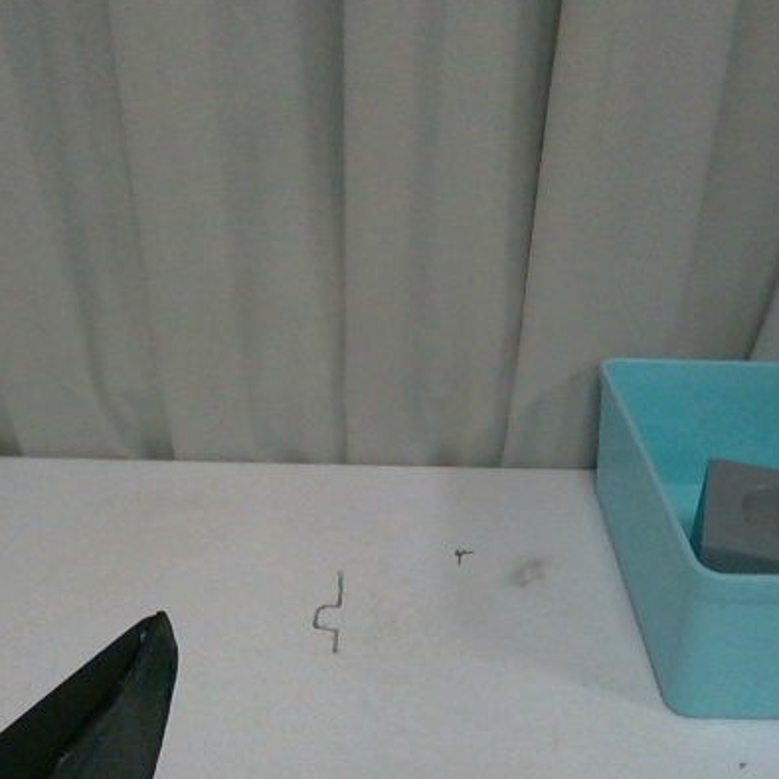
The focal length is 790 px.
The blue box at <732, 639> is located 31 centimetres from the end effector's fingertips.
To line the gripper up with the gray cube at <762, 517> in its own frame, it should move 19 centimetres to the right and 18 centimetres down.
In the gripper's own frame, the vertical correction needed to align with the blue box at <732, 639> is 19 centimetres down.
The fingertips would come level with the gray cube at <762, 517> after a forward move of 28 centimetres.
